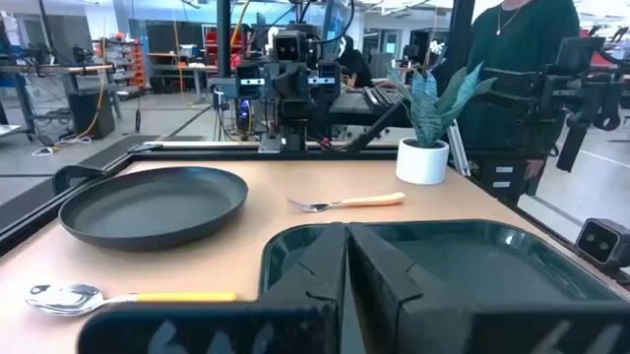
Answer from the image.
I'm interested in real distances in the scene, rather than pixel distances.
distance between pixel [200, 85] and pixel [202, 39]: 63.8 centimeters.
depth at pixel [429, 321]: 4.7 centimeters.
pixel [178, 160] depth from viewpoint: 83.9 centimeters.
